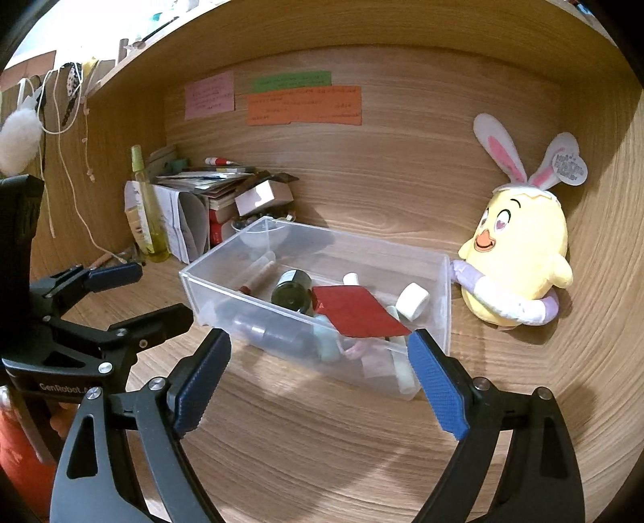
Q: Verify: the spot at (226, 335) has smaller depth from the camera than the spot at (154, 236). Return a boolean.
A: true
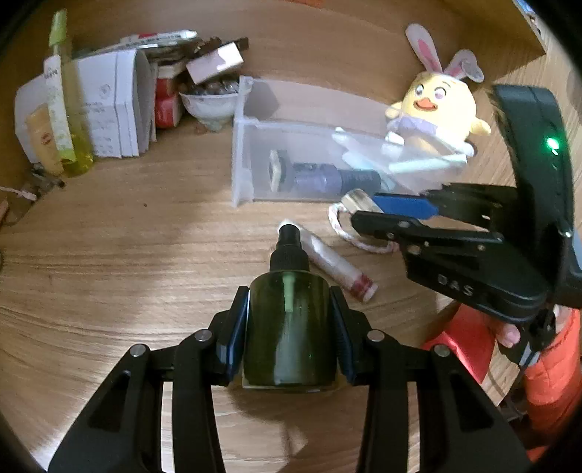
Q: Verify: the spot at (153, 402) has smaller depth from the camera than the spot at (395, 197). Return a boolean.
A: true
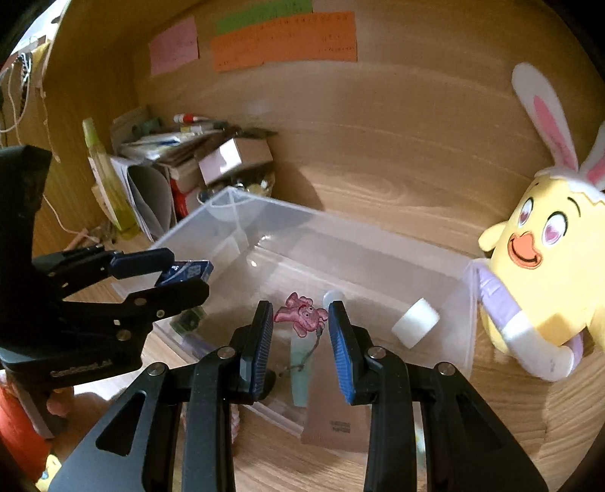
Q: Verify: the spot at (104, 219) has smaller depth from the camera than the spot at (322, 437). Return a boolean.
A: false
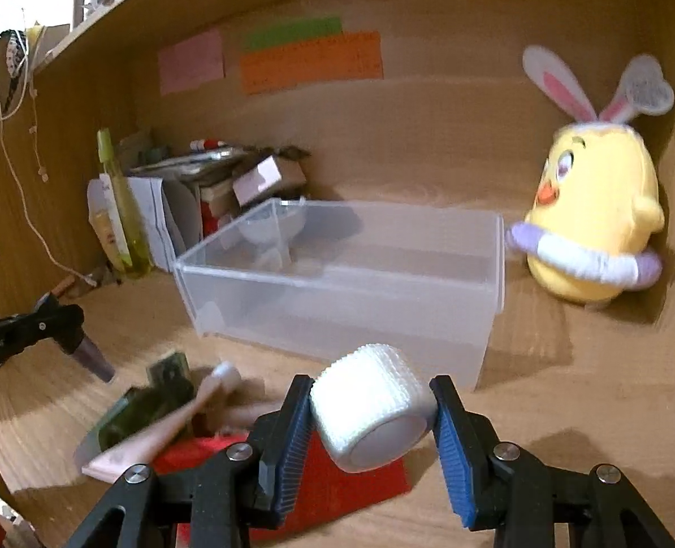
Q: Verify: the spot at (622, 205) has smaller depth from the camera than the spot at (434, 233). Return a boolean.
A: true
